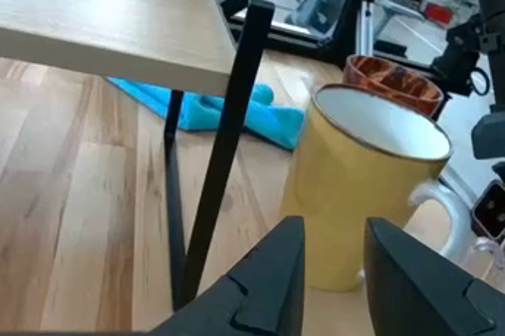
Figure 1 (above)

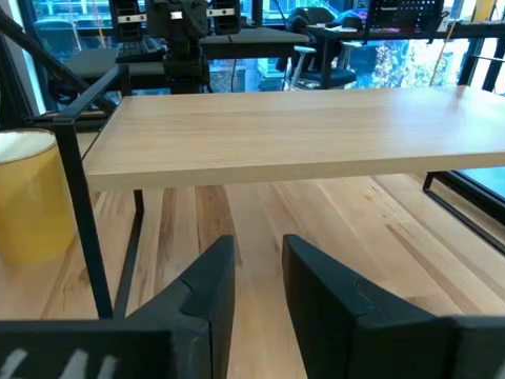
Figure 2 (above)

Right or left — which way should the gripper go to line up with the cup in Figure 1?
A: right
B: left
A: right
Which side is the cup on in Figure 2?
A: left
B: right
A: left
